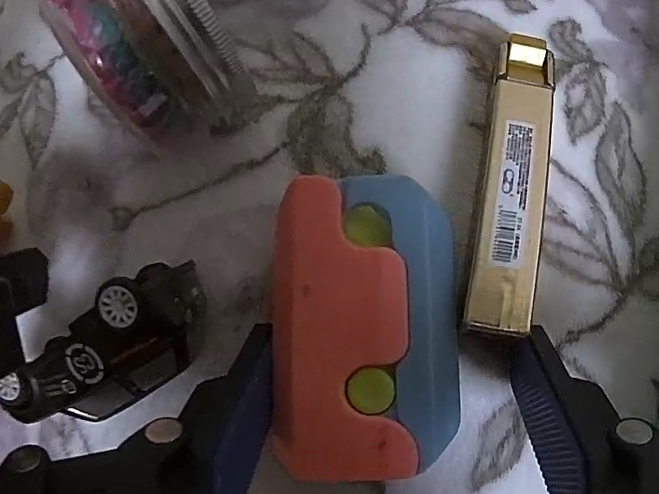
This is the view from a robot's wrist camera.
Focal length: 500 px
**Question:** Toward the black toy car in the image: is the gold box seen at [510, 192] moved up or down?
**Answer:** Down.

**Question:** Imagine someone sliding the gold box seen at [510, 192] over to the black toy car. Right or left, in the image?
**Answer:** Left.

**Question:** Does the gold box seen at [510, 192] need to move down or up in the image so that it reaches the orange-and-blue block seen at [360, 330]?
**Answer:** Down.

